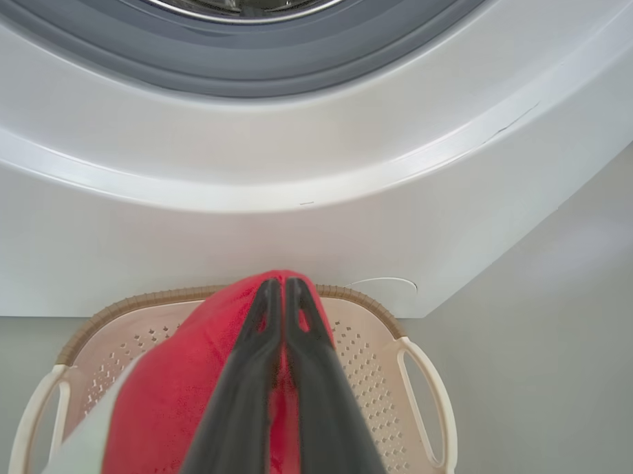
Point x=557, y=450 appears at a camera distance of 43.9 centimetres.
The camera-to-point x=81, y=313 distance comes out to 32.1 centimetres.
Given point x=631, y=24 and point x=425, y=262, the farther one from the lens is point x=425, y=262.
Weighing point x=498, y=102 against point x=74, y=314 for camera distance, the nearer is point x=498, y=102.
